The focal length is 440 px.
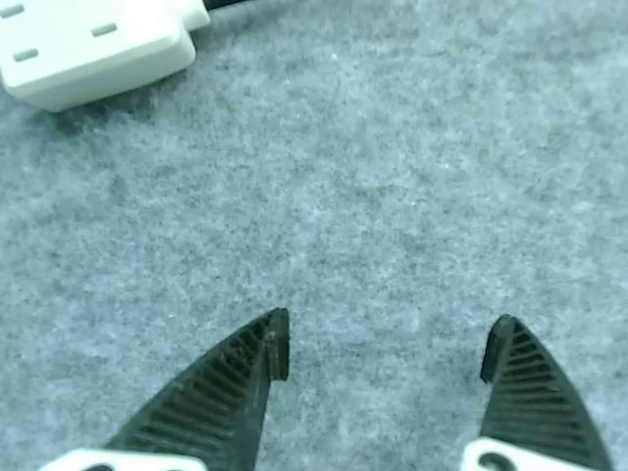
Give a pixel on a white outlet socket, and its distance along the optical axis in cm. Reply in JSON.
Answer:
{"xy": [94, 44], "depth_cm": 11.9}

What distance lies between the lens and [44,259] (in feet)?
0.44

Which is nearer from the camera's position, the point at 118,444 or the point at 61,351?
the point at 118,444

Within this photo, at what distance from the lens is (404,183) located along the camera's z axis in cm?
13.4

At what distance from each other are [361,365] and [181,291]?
2.29 inches

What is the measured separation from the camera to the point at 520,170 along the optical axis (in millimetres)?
132

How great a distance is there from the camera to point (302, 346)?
0.431ft

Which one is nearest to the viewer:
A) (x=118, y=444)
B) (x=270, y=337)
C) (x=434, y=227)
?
(x=118, y=444)

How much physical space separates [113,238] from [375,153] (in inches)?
3.30

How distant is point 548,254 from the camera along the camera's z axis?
13.0 cm

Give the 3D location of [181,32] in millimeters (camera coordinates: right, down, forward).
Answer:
(-41, -56, 123)

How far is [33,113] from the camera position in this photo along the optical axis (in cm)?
13.8

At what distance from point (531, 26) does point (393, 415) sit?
124 mm

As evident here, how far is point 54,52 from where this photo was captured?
0.392 ft

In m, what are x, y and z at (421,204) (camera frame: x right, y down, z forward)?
(0.028, -0.009, 0.133)

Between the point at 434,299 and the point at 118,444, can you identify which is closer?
the point at 118,444

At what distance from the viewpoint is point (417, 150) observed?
0.13 metres
